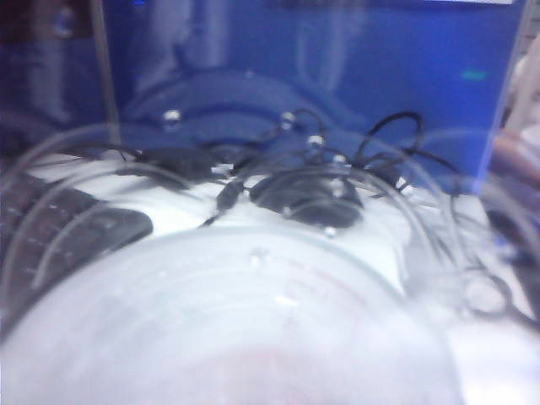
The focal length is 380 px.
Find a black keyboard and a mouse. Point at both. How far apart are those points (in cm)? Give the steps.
Black keyboard: at (76, 228), depth ≈ 27.3 cm
Mouse: at (317, 200), depth ≈ 33.0 cm
Gap across the image ≈ 17.8 cm
Depth gap = 33.0 - 27.3 = 5.7 cm
Straight-line distance = √(gap across the image² + depth gap²) = √(17.8² + 5.7²) = 18.7 cm
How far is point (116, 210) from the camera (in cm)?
29.7
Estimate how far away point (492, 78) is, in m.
0.484
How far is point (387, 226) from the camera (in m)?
0.340
